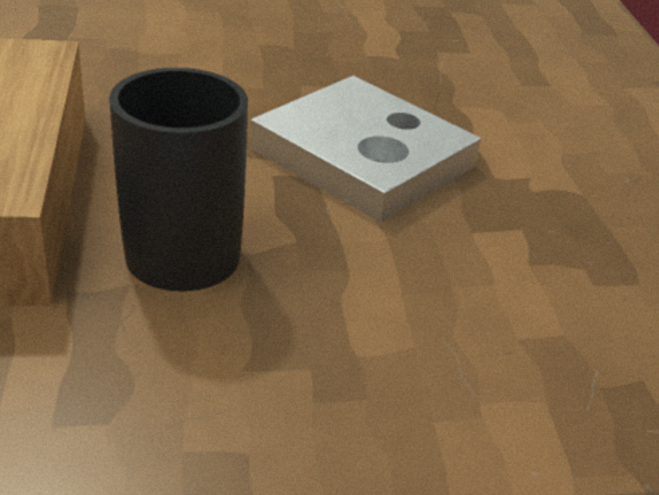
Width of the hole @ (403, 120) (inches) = 0.6
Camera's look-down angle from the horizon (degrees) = 36
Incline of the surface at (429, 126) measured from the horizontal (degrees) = 0
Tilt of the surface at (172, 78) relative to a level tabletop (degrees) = 88
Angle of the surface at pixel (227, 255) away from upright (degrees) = 3
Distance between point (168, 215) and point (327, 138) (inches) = 4.1
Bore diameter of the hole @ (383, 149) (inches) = 0.8
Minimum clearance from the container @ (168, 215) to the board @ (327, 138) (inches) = 2.0
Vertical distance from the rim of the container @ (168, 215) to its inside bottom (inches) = 2.3
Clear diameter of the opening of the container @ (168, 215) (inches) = 1.5
